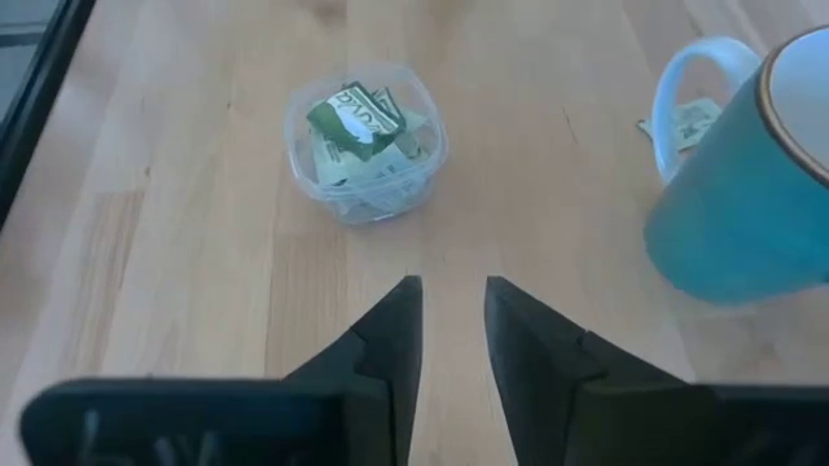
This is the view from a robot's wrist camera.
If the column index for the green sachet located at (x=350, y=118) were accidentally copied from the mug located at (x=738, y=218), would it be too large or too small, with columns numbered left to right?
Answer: Too large
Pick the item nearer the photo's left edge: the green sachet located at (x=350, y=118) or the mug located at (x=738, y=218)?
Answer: The green sachet
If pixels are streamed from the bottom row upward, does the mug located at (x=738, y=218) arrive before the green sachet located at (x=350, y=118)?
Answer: Yes
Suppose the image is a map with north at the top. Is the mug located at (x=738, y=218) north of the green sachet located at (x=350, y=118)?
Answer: No
